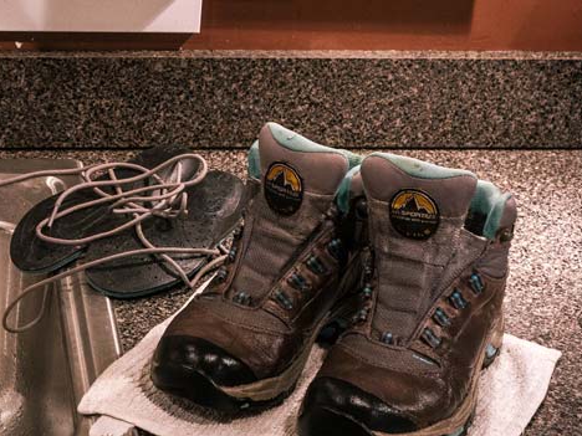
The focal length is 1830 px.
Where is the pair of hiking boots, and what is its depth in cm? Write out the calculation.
Position in the image: (352, 297)
Opposite edges: (156, 384), (514, 222)
Size in the image = √((514 - 156)² + (384 - 222)²) = 393 px
Actual size ≈ 30.7 cm
Distance = focal length · actual size / size in the image = 1830 · 30.7 / 393 = 143.0 cm
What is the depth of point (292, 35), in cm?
194.5
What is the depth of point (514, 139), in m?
2.007
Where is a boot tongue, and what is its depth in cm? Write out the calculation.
Position in the image: (413, 236)
Opposite edges: (406, 340), (420, 162)
Size in the image = √((420 - 406)² + (340 - 162)²) = 179 px
Actual size ≈ 13.9 cm
Distance = focal length · actual size / size in the image = 1830 · 13.9 / 179 = 142.1 cm
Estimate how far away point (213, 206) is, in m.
1.748
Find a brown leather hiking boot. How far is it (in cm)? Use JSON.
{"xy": [417, 313], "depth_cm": 141.8}
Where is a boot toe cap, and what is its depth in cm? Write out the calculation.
Position in the image: (347, 415)
Opposite edges: (302, 406), (417, 426)
Size in the image = √((417 - 302)² + (426 - 406)²) = 117 px
Actual size ≈ 8.7 cm
Distance = focal length · actual size / size in the image = 1830 · 8.7 / 117 = 136.1 cm
